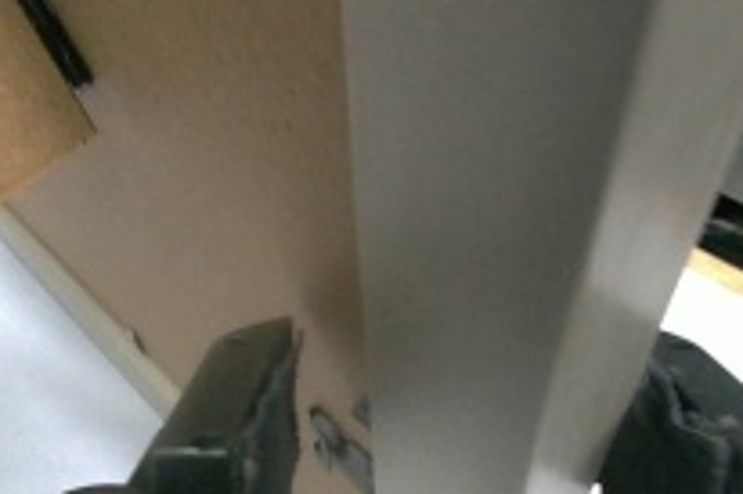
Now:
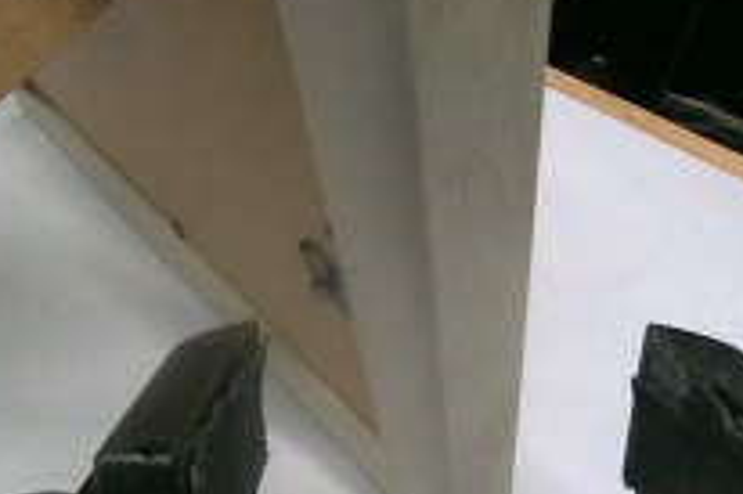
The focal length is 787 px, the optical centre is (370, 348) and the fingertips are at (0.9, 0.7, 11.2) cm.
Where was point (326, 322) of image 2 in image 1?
[334, 491]
